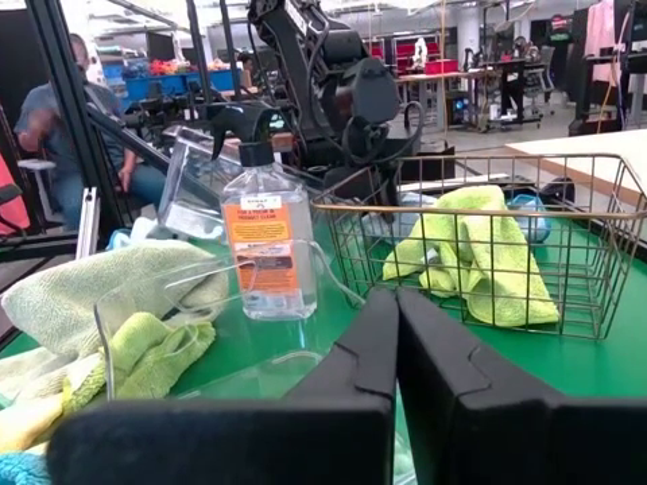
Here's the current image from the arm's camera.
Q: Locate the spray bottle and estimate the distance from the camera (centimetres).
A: (267, 229), 42.5 centimeters
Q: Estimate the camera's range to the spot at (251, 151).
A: About 40.7 centimeters from the camera.
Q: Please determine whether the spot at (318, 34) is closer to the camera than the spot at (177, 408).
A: No.
